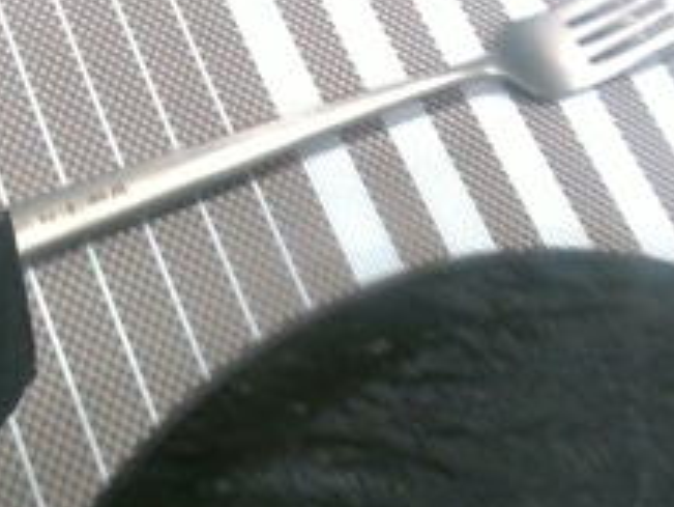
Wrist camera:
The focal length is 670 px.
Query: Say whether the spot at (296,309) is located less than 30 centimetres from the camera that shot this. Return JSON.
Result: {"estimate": true}
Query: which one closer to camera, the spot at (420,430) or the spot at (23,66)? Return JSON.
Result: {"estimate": "spot at (420,430)"}
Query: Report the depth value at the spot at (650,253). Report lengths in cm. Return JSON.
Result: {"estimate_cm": 16}
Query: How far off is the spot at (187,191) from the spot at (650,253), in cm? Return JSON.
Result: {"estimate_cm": 11}
